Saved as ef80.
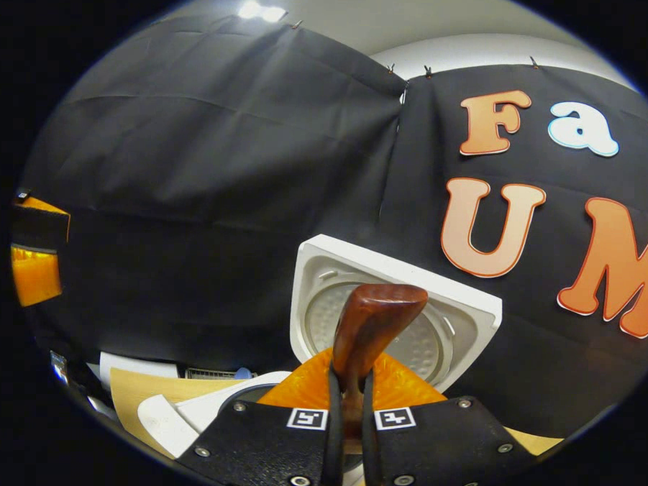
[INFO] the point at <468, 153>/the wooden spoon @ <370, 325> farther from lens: The point at <468, 153>
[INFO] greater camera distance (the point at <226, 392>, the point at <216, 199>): The point at <216, 199>
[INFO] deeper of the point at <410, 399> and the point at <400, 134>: The point at <400, 134>
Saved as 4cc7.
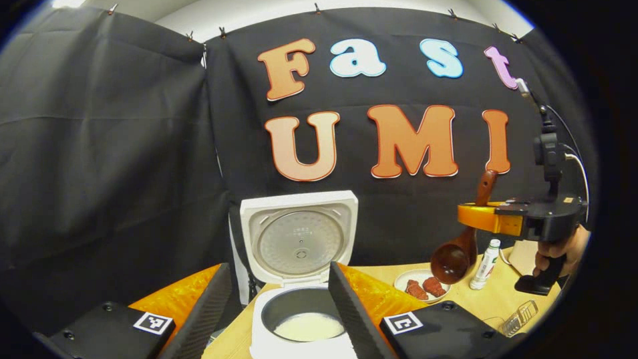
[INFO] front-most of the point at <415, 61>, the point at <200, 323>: The point at <200, 323>
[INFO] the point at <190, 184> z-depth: 81.2 cm
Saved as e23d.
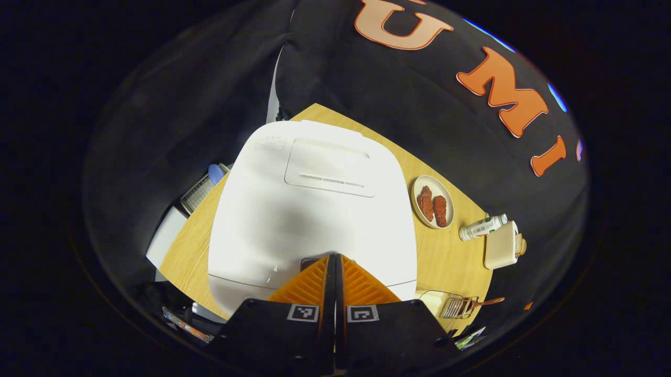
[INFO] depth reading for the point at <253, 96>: 63.3 cm
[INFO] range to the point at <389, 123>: 64.5 cm
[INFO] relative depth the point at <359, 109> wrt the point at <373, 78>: 15.4 cm
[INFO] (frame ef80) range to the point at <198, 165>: 58.3 cm
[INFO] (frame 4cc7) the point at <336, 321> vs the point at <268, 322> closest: The point at <268, 322>
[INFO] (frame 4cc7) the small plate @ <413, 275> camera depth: 65.5 cm
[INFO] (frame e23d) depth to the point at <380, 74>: 47.7 cm
